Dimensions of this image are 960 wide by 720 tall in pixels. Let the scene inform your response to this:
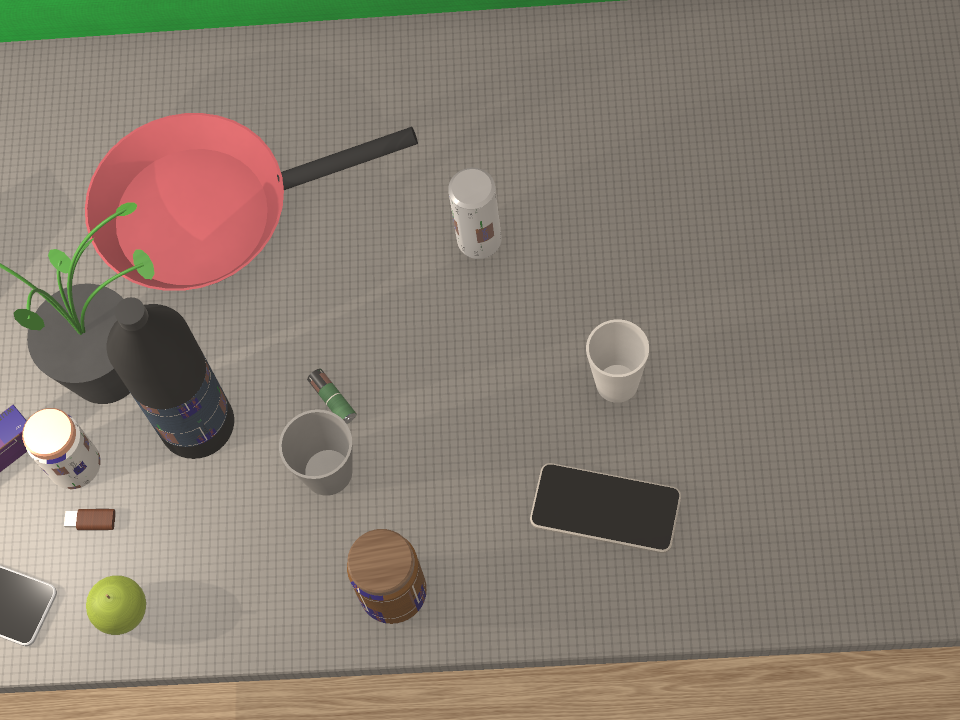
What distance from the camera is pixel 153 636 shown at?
1.946 metres

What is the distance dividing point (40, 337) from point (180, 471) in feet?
0.714

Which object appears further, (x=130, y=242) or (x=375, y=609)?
(x=130, y=242)

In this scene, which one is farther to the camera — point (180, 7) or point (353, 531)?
point (180, 7)

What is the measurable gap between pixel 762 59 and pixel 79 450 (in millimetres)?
949

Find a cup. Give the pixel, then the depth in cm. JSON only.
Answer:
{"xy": [617, 357], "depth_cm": 201.6}

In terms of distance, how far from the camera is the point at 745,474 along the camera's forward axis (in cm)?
197.3

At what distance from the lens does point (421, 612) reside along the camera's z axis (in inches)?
76.24

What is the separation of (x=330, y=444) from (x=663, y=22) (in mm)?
687

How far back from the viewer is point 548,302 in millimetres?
2072

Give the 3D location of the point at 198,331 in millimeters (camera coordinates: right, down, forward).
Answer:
(-332, -34, 2088)

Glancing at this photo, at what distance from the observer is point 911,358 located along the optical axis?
201.4 centimetres

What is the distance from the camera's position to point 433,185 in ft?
7.034

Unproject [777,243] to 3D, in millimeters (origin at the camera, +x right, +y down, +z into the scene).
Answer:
(350, -137, 2082)

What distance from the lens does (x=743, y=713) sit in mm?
2741

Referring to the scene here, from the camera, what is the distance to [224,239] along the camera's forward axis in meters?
2.130

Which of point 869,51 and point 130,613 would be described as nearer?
point 130,613

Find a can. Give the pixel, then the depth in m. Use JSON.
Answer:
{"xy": [475, 212], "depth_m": 1.988}

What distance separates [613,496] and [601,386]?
0.123m
